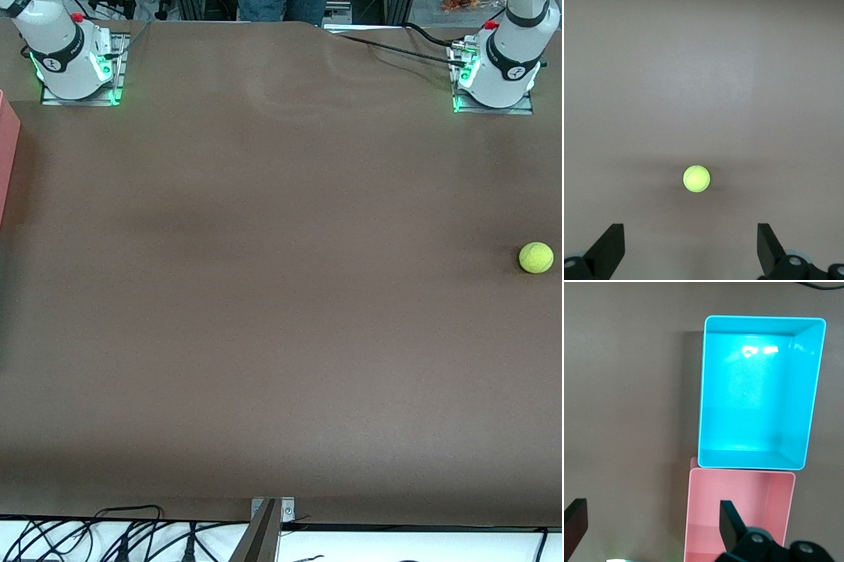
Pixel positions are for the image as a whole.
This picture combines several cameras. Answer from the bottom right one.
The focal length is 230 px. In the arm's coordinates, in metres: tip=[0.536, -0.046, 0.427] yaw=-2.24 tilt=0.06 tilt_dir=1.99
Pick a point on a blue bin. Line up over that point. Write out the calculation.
Blue bin: at (810, 398)
Where the gripper would land: (669, 417)
Error right in the picture ≈ 0.299 m
Error up in the picture ≈ 0.052 m
Picture right, in the arm's axes = (cos(yaw), sin(yaw)) = (cos(-2.24), sin(-2.24)) = (-0.620, -0.784)
Picture up, in the arm's axes = (-sin(yaw), cos(yaw)) = (0.784, -0.620)
Move = error right * picture right + error up * picture up = 0.299 * (-0.620, -0.784) + 0.052 * (0.784, -0.620) = (-0.145, -0.267) m
Goal = tip + move = (0.536, -0.046) + (-0.145, -0.267) = (0.391, -0.313) m
Length of the move = sqrt((-0.145)^2 + (-0.267)^2) = 0.304 m
Already lined up (within 0.02 m)? 0.304 >= 0.02, so no
